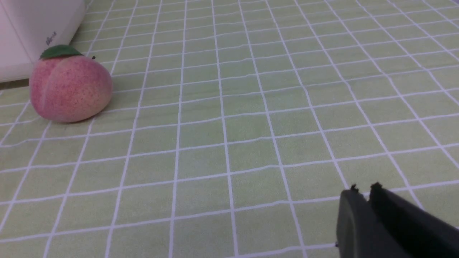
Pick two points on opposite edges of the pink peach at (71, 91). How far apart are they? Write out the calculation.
Actual span: about 6.7 cm
Edge pixels: (68, 56), (74, 121)
Span in pixels = sqrt((74 - 68)^2 + (121 - 56)^2) = 65 px
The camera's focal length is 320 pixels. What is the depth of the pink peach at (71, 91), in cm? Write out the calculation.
Distance from the camera = focal length * actual span / span in pixels = 320 * 6.7 / 65 = 33.0 cm
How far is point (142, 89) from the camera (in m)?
0.401
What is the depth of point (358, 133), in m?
0.306
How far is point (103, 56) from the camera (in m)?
0.475
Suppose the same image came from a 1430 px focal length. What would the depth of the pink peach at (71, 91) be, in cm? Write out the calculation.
Distance from the camera = focal length * actual span / span in pixels = 1430 * 6.7 / 65 = 147.4 cm
